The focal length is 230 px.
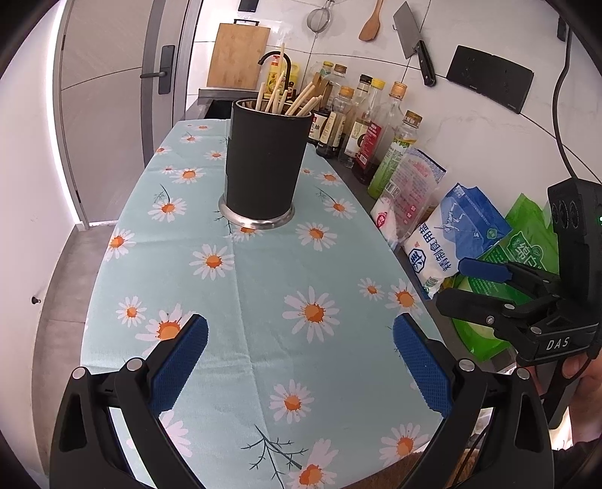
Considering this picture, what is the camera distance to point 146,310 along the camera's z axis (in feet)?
0.66

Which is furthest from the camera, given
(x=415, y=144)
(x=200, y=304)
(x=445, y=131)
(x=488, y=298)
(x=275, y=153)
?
(x=415, y=144)

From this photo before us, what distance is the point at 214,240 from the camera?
0.952 ft

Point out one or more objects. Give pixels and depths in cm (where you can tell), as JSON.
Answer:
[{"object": "black cylindrical utensil holder", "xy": [265, 165], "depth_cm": 26.5}, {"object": "cleaver", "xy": [414, 41]}, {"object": "daisy-print cloth", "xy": [263, 285], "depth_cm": 26.2}]

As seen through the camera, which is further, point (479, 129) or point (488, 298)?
point (479, 129)

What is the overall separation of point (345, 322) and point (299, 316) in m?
0.05

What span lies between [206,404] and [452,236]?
1.186ft

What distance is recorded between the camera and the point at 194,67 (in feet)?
2.58

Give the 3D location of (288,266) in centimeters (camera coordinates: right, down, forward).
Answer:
(-1.8, 1.9, 29.0)

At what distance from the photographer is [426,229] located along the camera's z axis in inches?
12.56

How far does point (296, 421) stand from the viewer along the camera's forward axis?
0.543ft

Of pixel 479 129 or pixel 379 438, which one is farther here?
pixel 479 129

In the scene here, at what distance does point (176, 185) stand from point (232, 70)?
0.92 m

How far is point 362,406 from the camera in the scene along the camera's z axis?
0.612 ft

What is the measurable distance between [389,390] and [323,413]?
7.7 centimetres

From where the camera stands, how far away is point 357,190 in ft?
1.60

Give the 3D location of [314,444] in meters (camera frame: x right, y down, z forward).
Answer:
(0.010, 0.169, 0.152)

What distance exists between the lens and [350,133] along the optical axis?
51.8cm
